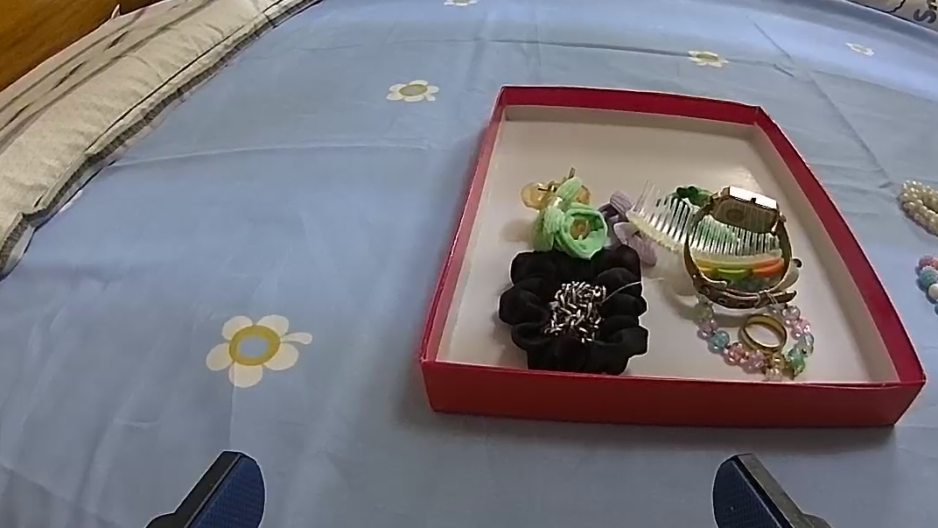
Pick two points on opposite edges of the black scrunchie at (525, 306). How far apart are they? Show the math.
Real span ≈ 6.3 cm
Edge pixels: (499, 313), (646, 308)
Span in pixels = √((646 - 499)² + (313 - 308)²) = 147 px
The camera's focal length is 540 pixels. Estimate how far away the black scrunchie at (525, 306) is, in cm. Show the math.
Depth = focal length · real span / span in pixels = 540 · 6.3 / 147 = 23.1 cm
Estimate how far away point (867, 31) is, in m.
0.668
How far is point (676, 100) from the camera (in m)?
0.383
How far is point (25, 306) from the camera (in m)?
0.260
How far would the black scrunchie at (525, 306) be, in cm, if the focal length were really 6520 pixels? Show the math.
Depth = focal length · real span / span in pixels = 6520 · 6.3 / 147 = 279.4 cm
